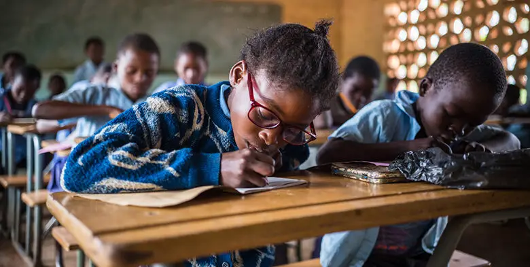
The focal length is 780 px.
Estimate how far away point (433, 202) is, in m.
1.271
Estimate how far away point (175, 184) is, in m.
1.297
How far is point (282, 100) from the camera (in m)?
1.353
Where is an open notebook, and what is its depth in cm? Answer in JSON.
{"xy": [182, 193], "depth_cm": 125.0}
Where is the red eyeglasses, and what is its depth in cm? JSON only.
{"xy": [275, 121], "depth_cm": 136.5}
